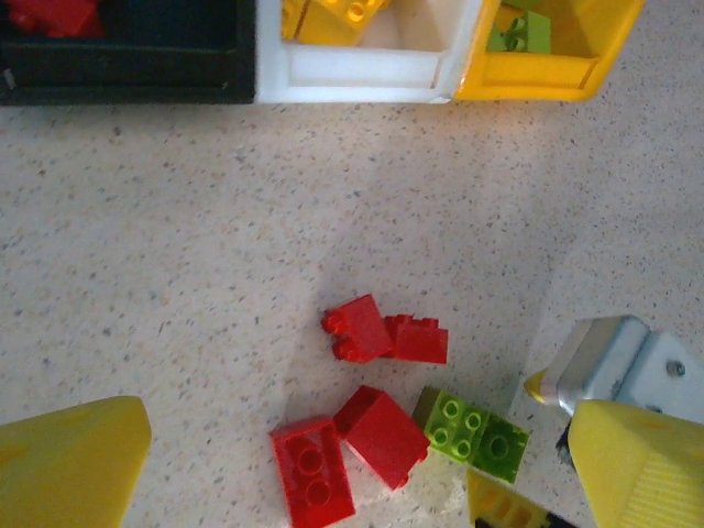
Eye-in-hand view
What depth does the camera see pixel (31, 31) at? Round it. 0.19 metres, roughly.
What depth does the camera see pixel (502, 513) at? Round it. 0.20 metres, roughly.
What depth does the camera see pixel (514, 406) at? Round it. 0.28 metres, roughly.
